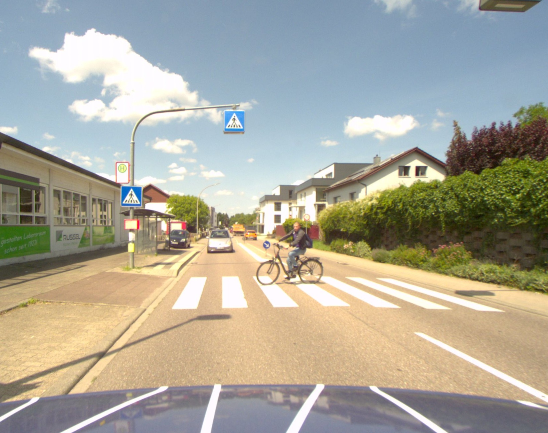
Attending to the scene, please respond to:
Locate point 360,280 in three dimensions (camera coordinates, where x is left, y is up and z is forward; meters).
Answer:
(-2.71, -2.18, 10.77)

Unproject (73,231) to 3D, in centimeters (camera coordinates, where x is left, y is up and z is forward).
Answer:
(1099, -79, 1479)

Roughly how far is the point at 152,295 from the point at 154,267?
182 inches

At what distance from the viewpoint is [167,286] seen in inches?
335

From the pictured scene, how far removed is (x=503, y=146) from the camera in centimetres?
1496

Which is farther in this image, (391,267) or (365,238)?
(365,238)

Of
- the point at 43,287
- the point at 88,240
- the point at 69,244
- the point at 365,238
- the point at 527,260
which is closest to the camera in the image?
the point at 43,287

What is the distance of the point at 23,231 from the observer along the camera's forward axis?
10.7 meters

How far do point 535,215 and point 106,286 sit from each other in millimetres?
11828

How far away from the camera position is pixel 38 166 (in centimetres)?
1165

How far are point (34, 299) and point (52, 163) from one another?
861 centimetres

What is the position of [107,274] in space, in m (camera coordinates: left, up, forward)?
(5.58, -1.94, 9.17)

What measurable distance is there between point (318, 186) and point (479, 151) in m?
44.8

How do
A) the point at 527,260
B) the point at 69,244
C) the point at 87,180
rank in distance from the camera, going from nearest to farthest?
the point at 527,260, the point at 69,244, the point at 87,180

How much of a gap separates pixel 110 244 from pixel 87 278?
13.3 metres

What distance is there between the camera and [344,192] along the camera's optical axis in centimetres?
4137

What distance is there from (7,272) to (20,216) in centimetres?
288

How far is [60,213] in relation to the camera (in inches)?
543

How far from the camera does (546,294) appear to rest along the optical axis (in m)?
8.58

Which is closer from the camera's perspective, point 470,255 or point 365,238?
point 470,255

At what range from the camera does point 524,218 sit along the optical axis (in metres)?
10.2

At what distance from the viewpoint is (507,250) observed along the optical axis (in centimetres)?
1112

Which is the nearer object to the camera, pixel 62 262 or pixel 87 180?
pixel 62 262
